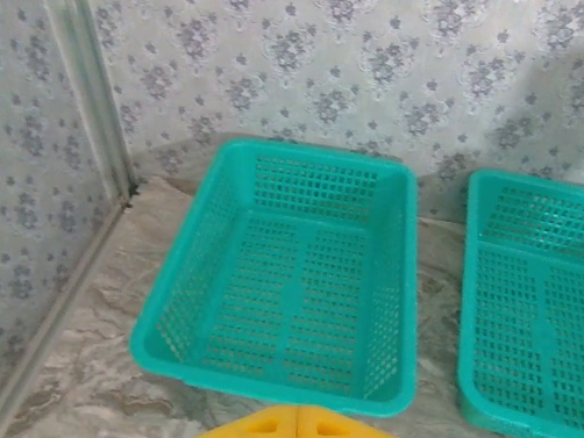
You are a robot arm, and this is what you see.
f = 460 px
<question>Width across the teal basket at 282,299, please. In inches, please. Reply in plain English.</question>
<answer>The span of the teal basket at 282,299 from edge to edge is 10.3 inches.</answer>
